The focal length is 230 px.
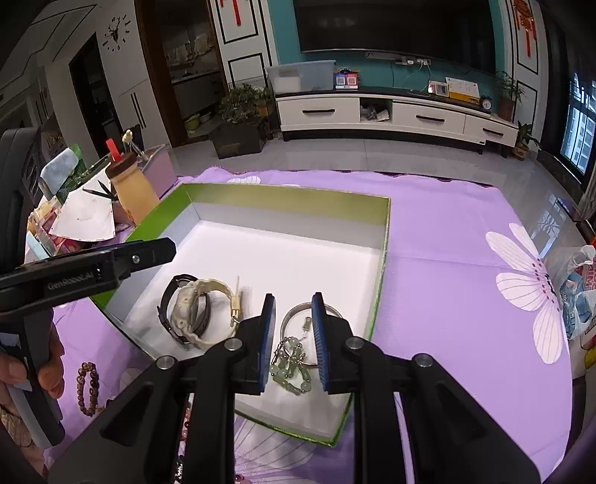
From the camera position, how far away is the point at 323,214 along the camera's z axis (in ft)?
0.807

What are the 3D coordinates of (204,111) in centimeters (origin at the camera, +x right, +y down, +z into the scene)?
(-134.7, -194.3, 281.9)

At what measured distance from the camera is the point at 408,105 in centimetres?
125.9

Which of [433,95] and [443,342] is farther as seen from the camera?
[433,95]

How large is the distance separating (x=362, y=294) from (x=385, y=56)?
194.2 centimetres

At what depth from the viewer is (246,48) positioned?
4.509 feet

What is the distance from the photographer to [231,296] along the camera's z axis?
0.209m

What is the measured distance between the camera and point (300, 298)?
0.225 metres

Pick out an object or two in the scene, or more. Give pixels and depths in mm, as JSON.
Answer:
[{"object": "green beads", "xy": [292, 367], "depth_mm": 168}]

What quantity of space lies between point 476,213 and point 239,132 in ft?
5.295

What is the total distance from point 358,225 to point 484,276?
6.70 inches

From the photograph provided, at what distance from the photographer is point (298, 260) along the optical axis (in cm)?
26.0

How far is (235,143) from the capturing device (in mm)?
1579

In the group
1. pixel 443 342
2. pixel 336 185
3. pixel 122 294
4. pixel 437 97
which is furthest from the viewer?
pixel 437 97

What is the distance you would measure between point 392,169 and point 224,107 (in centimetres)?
139.1

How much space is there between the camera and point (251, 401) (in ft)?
0.510

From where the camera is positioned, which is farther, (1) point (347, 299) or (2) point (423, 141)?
(2) point (423, 141)

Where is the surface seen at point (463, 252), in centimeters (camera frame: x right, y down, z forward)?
(21.2, 1.3, 23.0)
